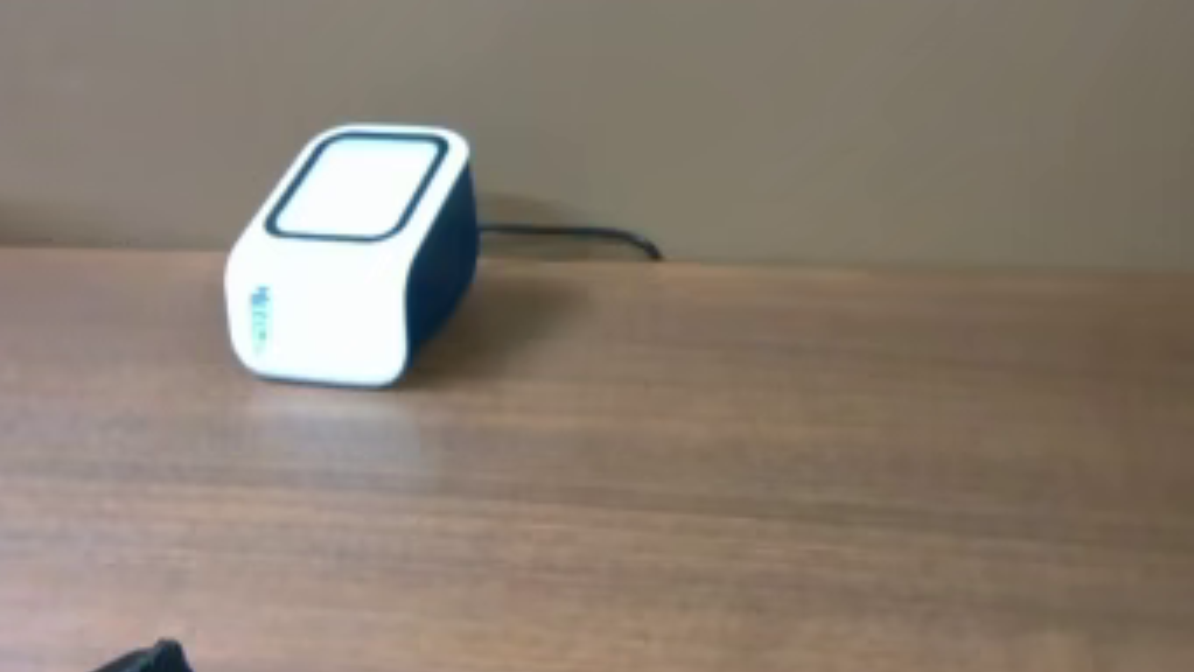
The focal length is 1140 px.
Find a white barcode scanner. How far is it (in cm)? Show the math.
Position in the image: (355, 250)
Opposite edges: (234, 246), (475, 263)
Apparent size = √((475 − 234)² + (263 − 246)²) = 242 px
Actual size ≈ 11.0 cm
Distance = focal length × actual size / apparent size = 1140 × 11.0 / 242 = 51.8 cm
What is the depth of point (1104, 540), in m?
0.405
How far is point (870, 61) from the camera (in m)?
0.583
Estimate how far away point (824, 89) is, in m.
0.592
